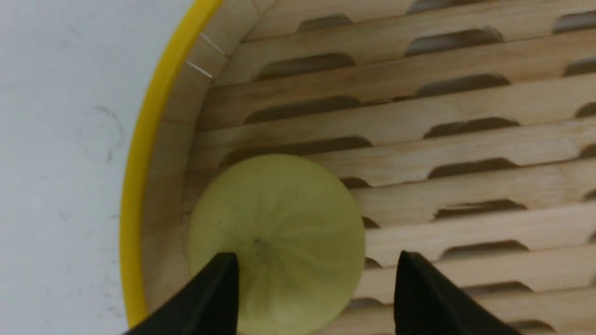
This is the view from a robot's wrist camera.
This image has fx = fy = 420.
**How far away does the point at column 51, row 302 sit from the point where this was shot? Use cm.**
It's 18.6 cm away.

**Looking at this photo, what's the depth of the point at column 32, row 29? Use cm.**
About 18.4 cm from the camera.

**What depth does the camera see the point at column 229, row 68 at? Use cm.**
About 14.7 cm.

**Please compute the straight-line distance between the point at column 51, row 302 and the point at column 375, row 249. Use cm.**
About 14.5 cm apart.

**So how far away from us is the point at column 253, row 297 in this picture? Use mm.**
Maybe 117 mm.

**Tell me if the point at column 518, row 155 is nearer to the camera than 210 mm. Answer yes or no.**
Yes.

